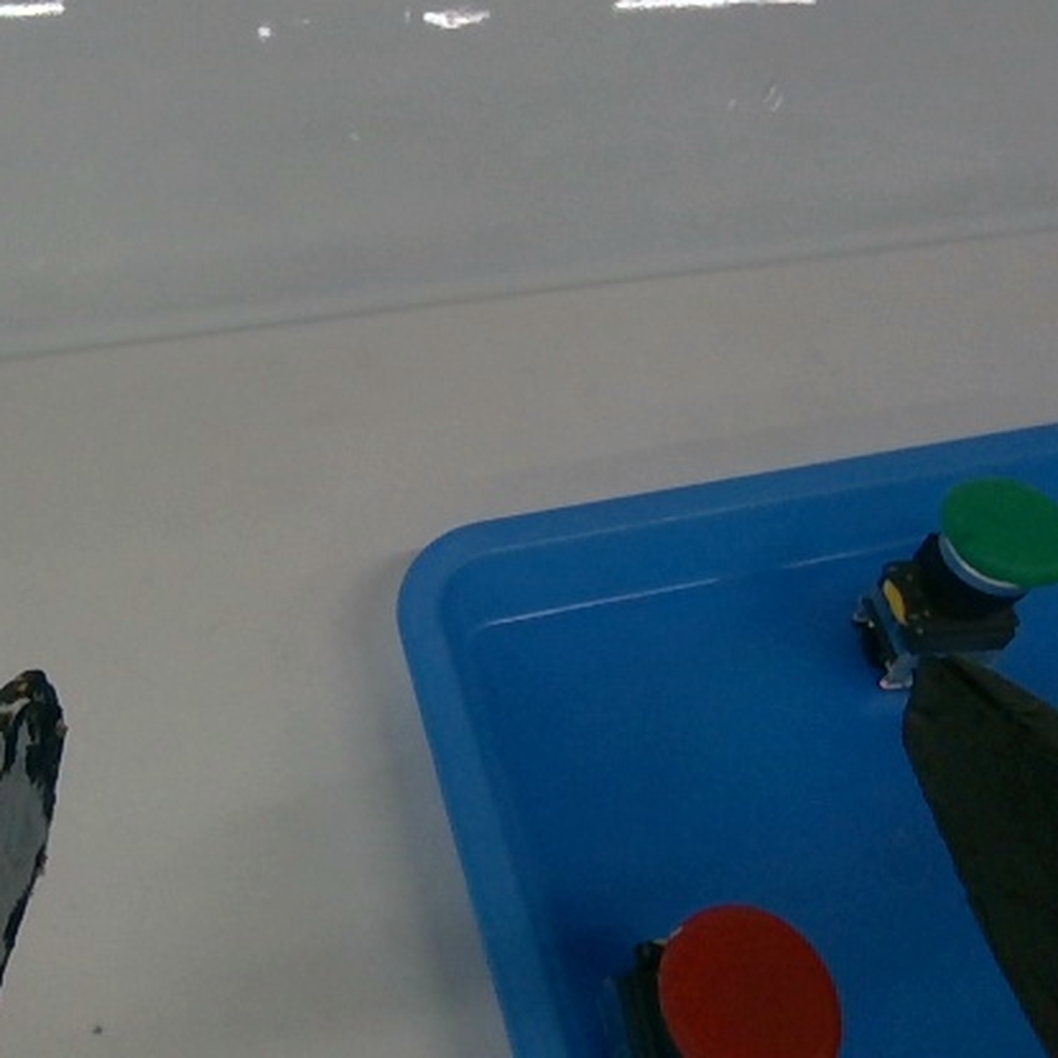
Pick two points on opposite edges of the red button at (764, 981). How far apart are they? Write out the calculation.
Real size ≈ 3.7 cm
Edges: (659, 981), (832, 981)
Size in pixels = 832 - 659 = 173 px
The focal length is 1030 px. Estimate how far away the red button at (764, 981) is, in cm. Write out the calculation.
Distance = focal length * real size / size in pixels = 1030 * 3.7 / 173 = 22.0 cm
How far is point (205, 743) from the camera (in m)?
0.33
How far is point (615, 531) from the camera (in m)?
0.35
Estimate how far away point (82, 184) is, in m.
0.43
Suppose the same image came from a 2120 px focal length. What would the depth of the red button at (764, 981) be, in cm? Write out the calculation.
Distance = focal length * real size / size in pixels = 2120 * 3.7 / 173 = 45.3 cm
